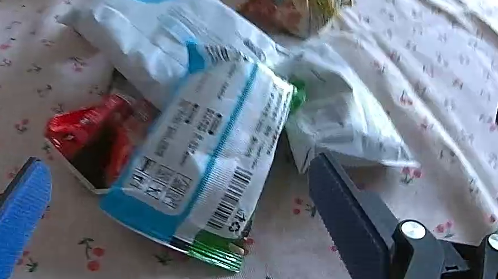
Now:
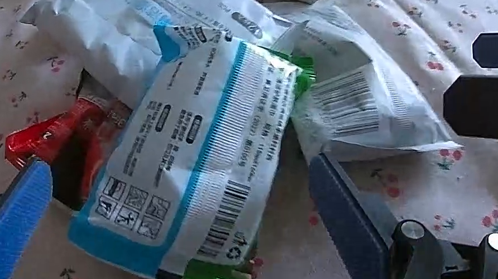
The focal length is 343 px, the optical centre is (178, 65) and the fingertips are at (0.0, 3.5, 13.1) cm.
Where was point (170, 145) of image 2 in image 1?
[195, 134]
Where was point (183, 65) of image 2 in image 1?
[209, 76]
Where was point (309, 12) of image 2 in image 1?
[304, 46]
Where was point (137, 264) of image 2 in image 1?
[156, 230]
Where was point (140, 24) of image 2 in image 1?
[169, 39]
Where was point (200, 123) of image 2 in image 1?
[220, 120]
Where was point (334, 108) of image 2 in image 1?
[319, 122]
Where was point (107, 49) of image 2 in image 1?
[141, 56]
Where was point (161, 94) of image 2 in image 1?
[190, 96]
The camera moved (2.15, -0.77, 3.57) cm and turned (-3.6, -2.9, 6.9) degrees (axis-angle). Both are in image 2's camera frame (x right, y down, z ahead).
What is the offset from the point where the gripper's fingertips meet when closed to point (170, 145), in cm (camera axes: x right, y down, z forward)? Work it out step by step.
Match in image 1: (195, 134)
Lens distortion: small
Corrected for the turn = (195, 134) rotated by (3.6, 2.9, -6.9) degrees = (219, 109)
Parallax in x = 219 − 170 = 49 px
Pixels from centre = 219 − 178 = 41 px
Depth = (focal length × move right − pixels from centre × move ahead) / parallax = (343 × 2.15 − 41 × 3.57) / 49 = (737.45 − 146.37) / 49 = 591.08 / 49 = 12.1 cm
Right of the camera = (x − centre x) × depth / focal length = (170 − 178) × 12.1 / 343 = -0.3 cm
Down from the camera = (y − centre y) × depth / focal length = (145 − 65) × 12.1 / 343 = 2.8 cm
Offset = (right, down, depth) − fingertips = (-0.3, 2.8, 12.1) − (0.0, 3.5, 13.1) = (-0.3, -0.7, -1.0) cm
Is that point where the fingertips would close? yes
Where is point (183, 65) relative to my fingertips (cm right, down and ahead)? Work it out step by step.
Match in image 1: (209, 76)
Lens distortion: small
Corrected for the turn = (209, 76) rotated by (3.6, 2.9, -6.9) degrees = (226, 50)
Parallax in x = 226 − 183 = 43 px
Pixels from centre = 226 − 178 = 48 px
Depth = (focal length × move right − pixels from centre × move ahead) / parallax = (343 × 2.15 − 48 × 3.57) / 43 = (737.45 − 171.36) / 43 = 566.09 / 43 = 13.2 cm
Right of the camera = (x − centre x) × depth / focal length = (183 − 178) × 13.2 / 343 = 0.2 cm
Down from the camera = (y − centre y) × depth / focal length = (65 − 65) × 13.2 / 343 = 0.0 cm
Offset = (right, down, depth) − fingertips = (0.2, 0.0, 13.2) − (0.0, 3.5, 13.1) = (0.2, -3.5, 0.1) cm
Is that point where the fingertips would close? no
